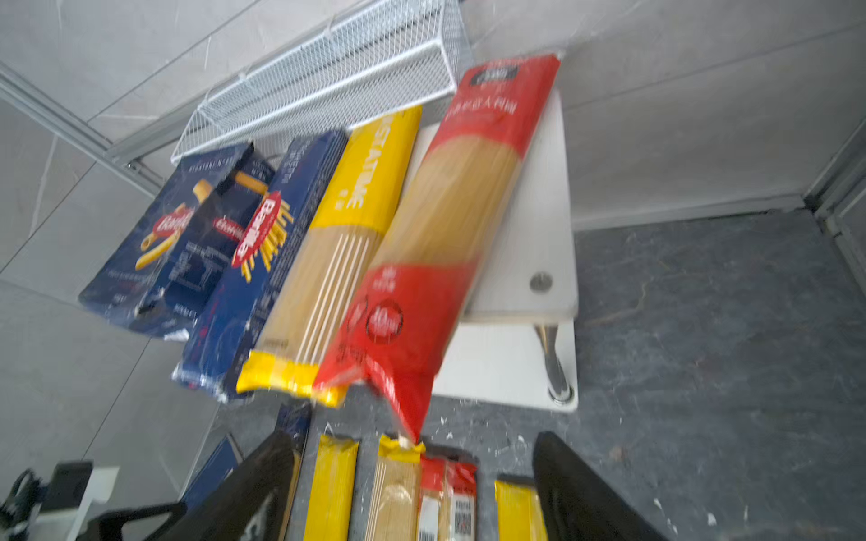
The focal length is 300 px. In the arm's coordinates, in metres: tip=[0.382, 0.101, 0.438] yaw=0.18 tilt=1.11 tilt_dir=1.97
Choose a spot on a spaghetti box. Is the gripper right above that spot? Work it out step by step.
Spaghetti box: at (227, 329)
Going straight down, the gripper lands at: (534, 481)
Error right in the image ≈ -0.173 m
Error up in the image ≈ 0.085 m
Image right, in the arm's axes = (cos(yaw), sin(yaw)) = (cos(0.18), sin(0.18)) = (0.984, 0.179)
Image up, in the arm's axes = (-sin(yaw), cos(yaw)) = (-0.179, 0.984)
Move = error right × image right + error up × image up = -0.173 × (0.984, 0.179) + 0.085 × (-0.179, 0.984) = (-0.185, 0.053) m
Target = tip + move = (0.382, 0.101) + (-0.185, 0.053) = (0.197, 0.154) m
Distance to move = √((-0.185)² + 0.053²) = 0.192 m
Lined up (within 0.02 m)? 0.192 ≥ 0.02, so no
